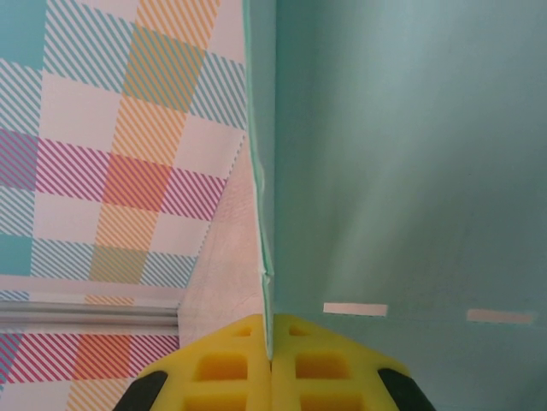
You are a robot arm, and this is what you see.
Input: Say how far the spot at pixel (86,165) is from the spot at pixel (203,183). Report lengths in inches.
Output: 6.7 inches
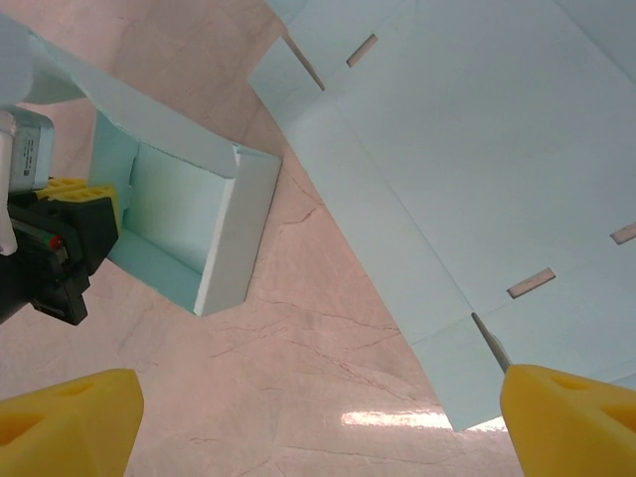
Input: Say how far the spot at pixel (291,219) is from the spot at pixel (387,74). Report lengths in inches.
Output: 3.9 inches
